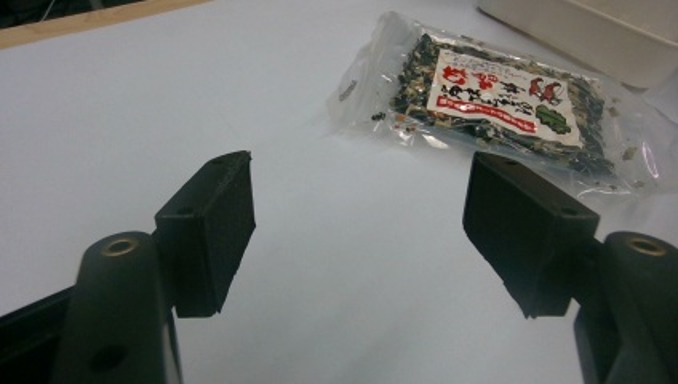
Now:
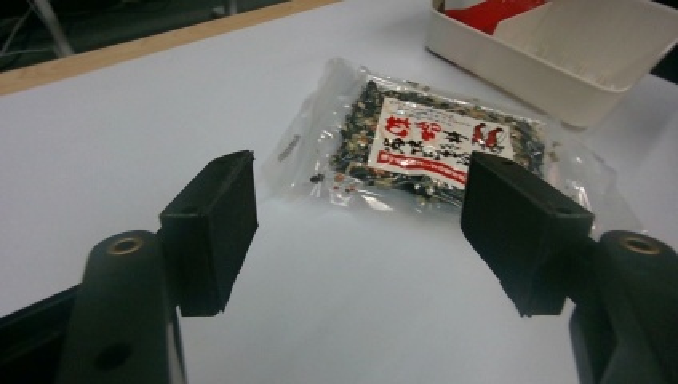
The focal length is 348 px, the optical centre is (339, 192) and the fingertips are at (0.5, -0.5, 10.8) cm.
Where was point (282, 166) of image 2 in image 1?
[343, 105]
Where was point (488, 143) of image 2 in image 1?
[546, 95]
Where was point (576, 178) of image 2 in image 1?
[638, 132]
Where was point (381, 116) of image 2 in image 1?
[437, 65]
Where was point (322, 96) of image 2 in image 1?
[377, 46]
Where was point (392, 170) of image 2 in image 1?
[451, 114]
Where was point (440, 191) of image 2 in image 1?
[500, 134]
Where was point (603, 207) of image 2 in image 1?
[666, 157]
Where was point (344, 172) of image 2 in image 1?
[404, 113]
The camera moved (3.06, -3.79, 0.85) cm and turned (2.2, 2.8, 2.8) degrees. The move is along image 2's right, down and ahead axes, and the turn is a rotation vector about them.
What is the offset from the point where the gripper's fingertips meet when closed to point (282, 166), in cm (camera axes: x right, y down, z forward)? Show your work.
Match in image 1: (343, 105)
Lens distortion: small
Corrected for the turn = (343, 105) rotated by (-2.2, -2.8, -2.8) degrees = (322, 119)
Shift in y = 119 - 166 = -47 px
Pixels from centre = 119 - 192 = -73 px
Depth = (focal length · move down - pixels from centre · move ahead) / shift = (348 · (-3.79) - (-73) · 0.85) / (-47) = (-1318.92 - (-62.05)) / (-47) = -1256.87 / (-47) = 26.7 cm
Right of the camera = (x - centre x) · depth / focal length = (282 - 339) · 26.7 / 348 = -4.4 cm
Down from the camera = (y - centre y) · depth / focal length = (166 - 192) · 26.7 / 348 = -2.0 cm
From the fingertips = (right, down, depth) - fingertips = (-4.4, -2.0, 26.7) - (0.5, -0.5, 10.8) = (-4.9, -1.5, 15.9) cm
If I closed now, would that point be between the fingertips? no
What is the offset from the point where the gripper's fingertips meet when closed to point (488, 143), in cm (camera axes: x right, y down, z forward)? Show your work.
Match in image 1: (546, 95)
Lens distortion: small
Corrected for the turn = (546, 95) rotated by (-2.2, -2.8, -2.8) degrees = (517, 102)
Shift in y = 102 - 143 = -41 px
Pixels from centre = 102 - 192 = -90 px
Depth = (focal length · move down - pixels from centre · move ahead) / shift = (348 · (-3.79) - (-90) · 0.85) / (-41) = (-1318.92 - (-76.5)) / (-41) = -1242.42 / (-41) = 30.3 cm
Right of the camera = (x - centre x) · depth / focal length = (488 - 339) · 30.3 / 348 = 13.0 cm
Down from the camera = (y - centre y) · depth / focal length = (143 - 192) · 30.3 / 348 = -4.3 cm
From the fingertips = (right, down, depth) - fingertips = (13.0, -4.3, 30.3) - (0.5, -0.5, 10.8) = (12.5, -3.8, 19.5) cm
If I closed now, would that point be between the fingertips? no
